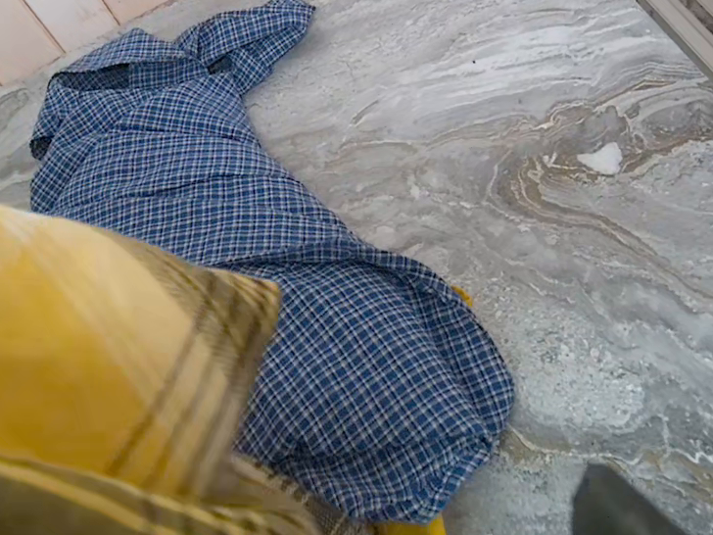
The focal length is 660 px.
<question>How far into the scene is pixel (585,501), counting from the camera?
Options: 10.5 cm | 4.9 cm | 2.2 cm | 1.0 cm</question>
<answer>10.5 cm</answer>
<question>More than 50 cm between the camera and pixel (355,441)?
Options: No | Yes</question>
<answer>No</answer>
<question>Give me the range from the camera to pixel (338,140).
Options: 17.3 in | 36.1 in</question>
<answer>17.3 in</answer>
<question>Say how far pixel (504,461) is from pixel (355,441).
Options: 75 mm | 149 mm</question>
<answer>75 mm</answer>
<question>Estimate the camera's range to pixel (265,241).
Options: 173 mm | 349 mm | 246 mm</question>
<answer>349 mm</answer>
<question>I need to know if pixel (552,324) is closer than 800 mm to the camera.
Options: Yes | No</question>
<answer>Yes</answer>
